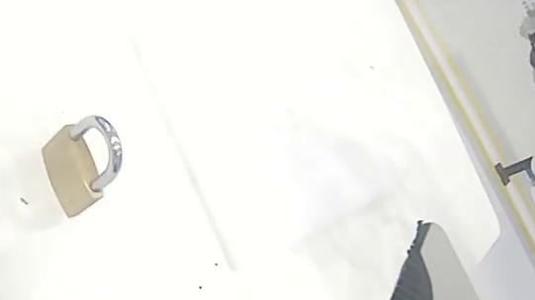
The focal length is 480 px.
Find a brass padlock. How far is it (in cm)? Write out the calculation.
Pixel: (78, 185)
Opposite edges: (66, 125), (102, 195)
Apparent size = sqrt((102 - 66)^2 + (195 - 125)^2) = 79 px
True size: about 4.2 cm
Depth = focal length * true size / apparent size = 480 * 4.2 / 79 = 25.5 cm
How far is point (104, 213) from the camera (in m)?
0.291
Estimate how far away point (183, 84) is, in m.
0.378
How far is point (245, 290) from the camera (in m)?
0.349
